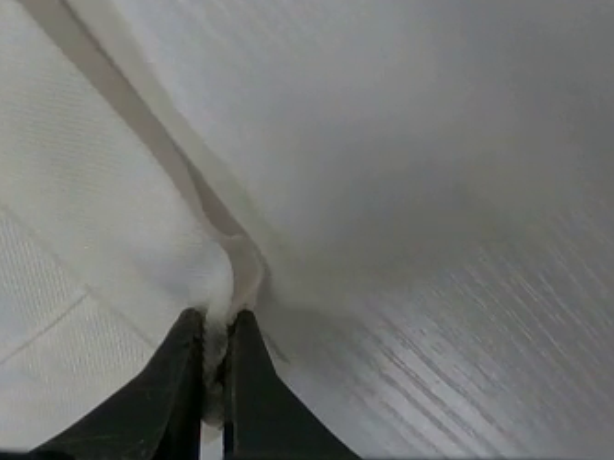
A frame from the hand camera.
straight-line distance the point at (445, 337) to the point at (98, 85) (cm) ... 8.5
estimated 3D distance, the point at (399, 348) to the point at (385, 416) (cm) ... 1.8
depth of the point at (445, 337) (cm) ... 15.0
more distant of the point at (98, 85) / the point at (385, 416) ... point at (385, 416)
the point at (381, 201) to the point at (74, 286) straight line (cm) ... 6.4
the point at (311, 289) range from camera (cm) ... 15.0
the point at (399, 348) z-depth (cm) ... 15.3
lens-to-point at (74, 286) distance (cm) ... 14.5
